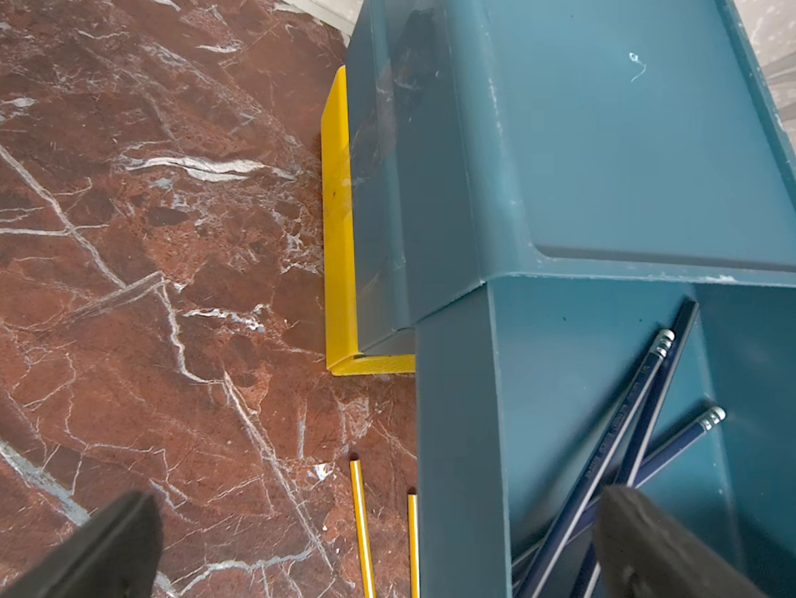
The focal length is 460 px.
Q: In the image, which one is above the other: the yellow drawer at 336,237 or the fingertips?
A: The yellow drawer at 336,237.
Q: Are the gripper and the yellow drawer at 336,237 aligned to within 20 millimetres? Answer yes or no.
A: No.
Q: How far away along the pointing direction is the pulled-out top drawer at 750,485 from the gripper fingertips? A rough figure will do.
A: 10 centimetres.
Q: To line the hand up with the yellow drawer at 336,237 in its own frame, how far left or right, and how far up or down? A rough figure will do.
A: Left by 3 centimetres; down by 5 centimetres.
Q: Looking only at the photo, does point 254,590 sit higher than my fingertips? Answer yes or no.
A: No.
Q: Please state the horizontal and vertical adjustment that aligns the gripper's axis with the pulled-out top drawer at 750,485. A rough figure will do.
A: Right by 19 centimetres; down by 12 centimetres.
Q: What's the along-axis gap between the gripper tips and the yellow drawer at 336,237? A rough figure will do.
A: 24 centimetres.
